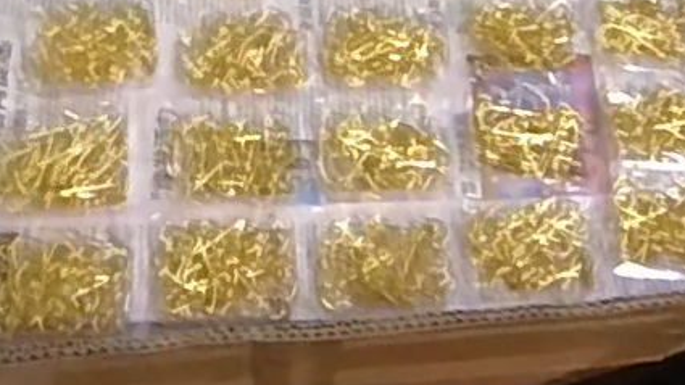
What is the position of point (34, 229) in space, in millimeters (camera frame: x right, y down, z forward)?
(-159, 19, 479)

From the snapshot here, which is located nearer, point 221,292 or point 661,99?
point 221,292

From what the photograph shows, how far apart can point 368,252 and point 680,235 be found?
0.176 m

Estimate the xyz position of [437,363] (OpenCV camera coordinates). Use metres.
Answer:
(0.064, 0.115, 0.619)

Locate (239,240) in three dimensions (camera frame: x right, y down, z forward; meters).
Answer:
(-0.054, 0.025, 0.480)

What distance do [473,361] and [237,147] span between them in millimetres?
230

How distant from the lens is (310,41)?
0.530 meters

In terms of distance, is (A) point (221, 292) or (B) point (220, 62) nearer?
(A) point (221, 292)

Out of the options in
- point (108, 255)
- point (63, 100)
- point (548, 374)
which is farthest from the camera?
point (548, 374)

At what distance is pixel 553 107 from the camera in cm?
53.0

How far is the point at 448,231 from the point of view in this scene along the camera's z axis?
0.500m

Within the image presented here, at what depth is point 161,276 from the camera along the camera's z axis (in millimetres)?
467

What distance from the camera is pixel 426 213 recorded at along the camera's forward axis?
1.663 feet

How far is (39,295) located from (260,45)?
0.185 metres

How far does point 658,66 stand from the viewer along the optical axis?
22.10 inches

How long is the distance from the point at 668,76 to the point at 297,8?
0.228 m

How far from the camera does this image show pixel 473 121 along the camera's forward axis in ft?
1.735

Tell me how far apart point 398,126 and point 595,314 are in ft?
0.492

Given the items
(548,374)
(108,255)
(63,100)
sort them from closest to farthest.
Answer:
1. (108,255)
2. (63,100)
3. (548,374)

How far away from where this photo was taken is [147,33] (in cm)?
52.3

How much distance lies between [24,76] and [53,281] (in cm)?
13.0

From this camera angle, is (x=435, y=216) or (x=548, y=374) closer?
(x=435, y=216)

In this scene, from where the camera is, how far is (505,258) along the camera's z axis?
493mm
